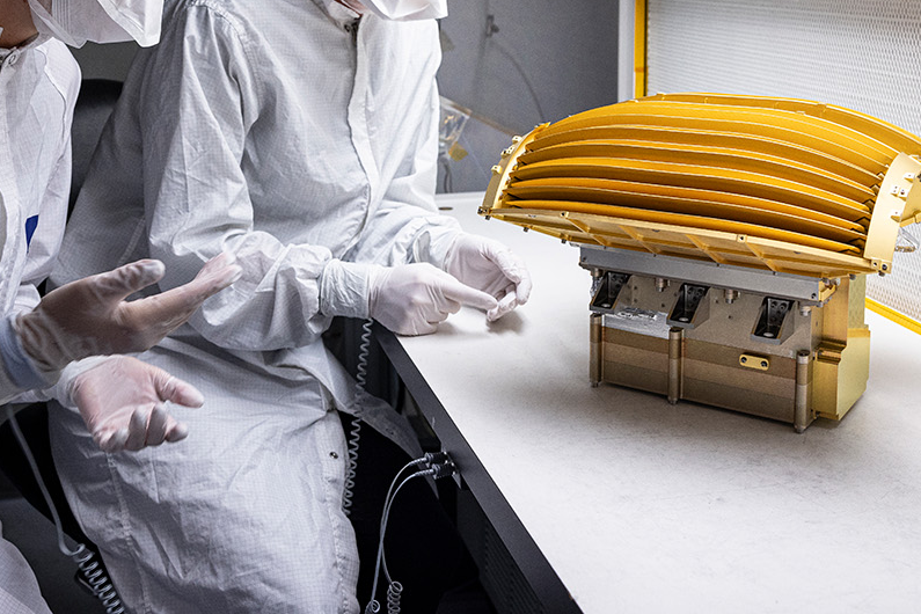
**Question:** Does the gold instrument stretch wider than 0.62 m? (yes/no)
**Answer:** no

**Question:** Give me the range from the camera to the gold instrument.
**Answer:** Looks like 0.998 m.

